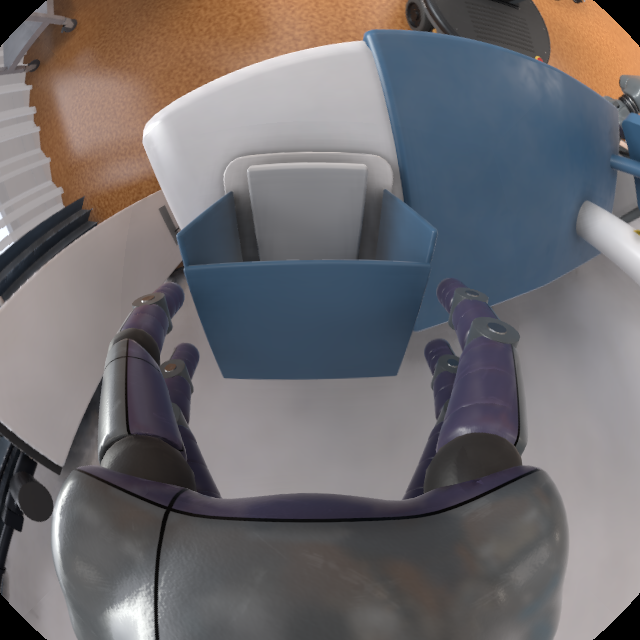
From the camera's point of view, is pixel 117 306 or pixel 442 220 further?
pixel 117 306

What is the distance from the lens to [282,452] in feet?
1.116

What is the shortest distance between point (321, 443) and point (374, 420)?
3.31 inches

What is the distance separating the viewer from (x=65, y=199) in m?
0.804

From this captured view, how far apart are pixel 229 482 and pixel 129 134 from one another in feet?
4.499

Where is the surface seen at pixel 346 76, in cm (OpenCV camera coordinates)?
(2.2, -19.8, 13.8)

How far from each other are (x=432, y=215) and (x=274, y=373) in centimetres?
20.7

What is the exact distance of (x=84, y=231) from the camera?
0.826 meters

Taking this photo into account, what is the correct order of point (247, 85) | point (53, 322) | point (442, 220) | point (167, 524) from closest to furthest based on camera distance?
point (167, 524), point (247, 85), point (442, 220), point (53, 322)

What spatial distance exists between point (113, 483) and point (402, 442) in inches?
13.71

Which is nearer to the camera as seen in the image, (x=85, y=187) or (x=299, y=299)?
(x=299, y=299)

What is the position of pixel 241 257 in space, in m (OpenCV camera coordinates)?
(-0.077, -0.061, 0.234)

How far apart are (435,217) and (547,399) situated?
32.9 cm

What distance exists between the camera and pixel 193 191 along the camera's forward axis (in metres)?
0.199

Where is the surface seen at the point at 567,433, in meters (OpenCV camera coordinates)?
(0.359, 0.164, 0.214)

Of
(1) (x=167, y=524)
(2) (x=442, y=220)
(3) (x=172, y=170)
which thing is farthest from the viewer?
(2) (x=442, y=220)

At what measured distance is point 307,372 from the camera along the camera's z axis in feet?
0.607

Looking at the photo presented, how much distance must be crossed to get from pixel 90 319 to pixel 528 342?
3.219ft

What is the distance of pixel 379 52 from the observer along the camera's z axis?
0.389ft

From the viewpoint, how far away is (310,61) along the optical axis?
0.128 metres

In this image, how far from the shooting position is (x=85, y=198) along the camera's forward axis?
84.0 centimetres

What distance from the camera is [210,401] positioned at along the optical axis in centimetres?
44.7

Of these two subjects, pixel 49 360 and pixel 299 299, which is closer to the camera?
pixel 299 299
